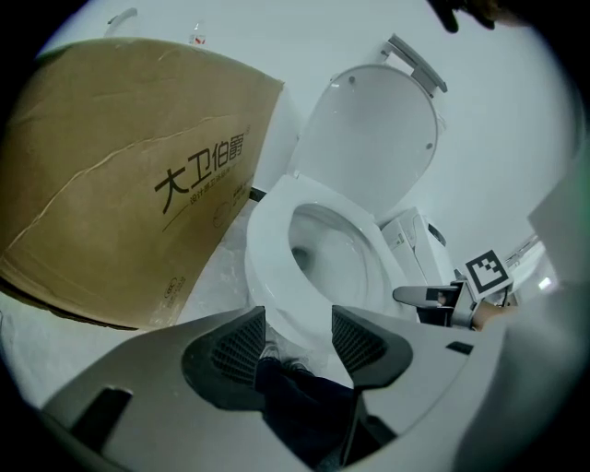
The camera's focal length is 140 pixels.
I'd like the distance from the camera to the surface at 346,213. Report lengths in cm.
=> 38.8 cm.
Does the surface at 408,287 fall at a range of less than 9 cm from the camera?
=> No.
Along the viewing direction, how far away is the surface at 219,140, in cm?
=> 27.8 cm.
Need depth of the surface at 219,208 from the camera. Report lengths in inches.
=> 18.4 in.
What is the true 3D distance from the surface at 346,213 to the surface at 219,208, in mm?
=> 433 mm.
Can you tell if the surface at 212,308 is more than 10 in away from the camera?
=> Yes.
